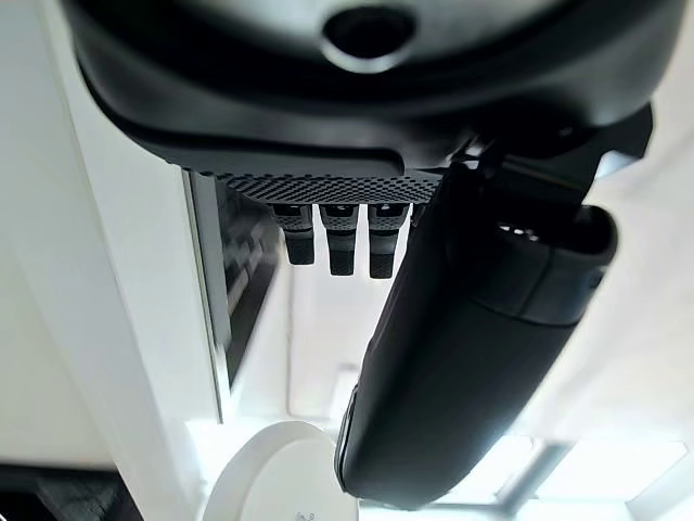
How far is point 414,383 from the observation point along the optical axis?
0.065m

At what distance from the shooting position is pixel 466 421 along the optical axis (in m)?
0.067

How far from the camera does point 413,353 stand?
6.2cm

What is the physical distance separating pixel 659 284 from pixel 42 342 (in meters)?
1.064

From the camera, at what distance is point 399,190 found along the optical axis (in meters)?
0.096

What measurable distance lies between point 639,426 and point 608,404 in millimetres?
171

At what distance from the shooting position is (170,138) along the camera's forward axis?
0.060 metres

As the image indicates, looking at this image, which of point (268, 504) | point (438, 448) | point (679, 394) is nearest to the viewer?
point (438, 448)

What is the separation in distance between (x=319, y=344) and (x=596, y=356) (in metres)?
0.755

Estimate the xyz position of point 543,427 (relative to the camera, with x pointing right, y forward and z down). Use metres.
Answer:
(0.587, 1.077, 0.493)

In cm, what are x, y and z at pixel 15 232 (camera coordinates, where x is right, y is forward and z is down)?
(-13.0, 12.2, -1.6)

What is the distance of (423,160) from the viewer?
0.063 metres

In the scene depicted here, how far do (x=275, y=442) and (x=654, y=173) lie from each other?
79.9cm

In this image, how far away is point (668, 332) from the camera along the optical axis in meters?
0.856

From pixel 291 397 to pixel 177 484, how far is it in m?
0.775

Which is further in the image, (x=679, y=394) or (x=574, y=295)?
(x=679, y=394)

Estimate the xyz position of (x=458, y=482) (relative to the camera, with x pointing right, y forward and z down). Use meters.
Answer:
(0.022, 0.079, 0.049)

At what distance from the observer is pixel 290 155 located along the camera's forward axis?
0.211ft

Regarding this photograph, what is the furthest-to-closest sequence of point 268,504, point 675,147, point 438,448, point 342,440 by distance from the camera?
point 675,147 → point 268,504 → point 342,440 → point 438,448

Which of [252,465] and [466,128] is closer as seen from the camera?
[466,128]

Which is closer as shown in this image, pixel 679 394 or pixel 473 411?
pixel 473 411

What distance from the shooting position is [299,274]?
29.40 inches

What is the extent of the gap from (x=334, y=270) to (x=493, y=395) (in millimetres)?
136
